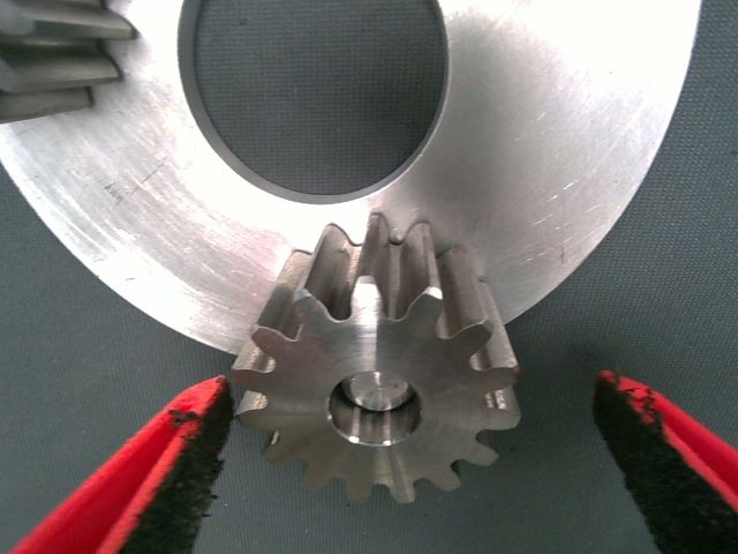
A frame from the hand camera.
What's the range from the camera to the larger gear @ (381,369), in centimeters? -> 7.6
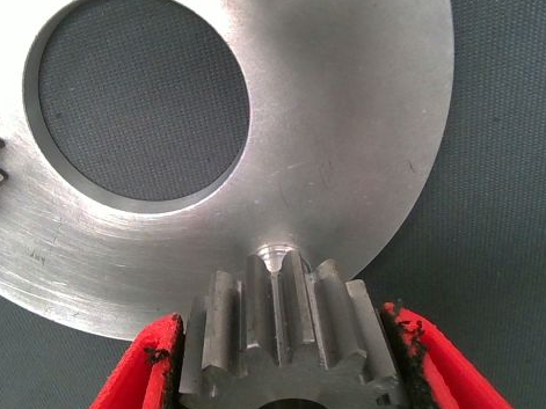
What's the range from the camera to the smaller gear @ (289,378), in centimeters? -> 7.4
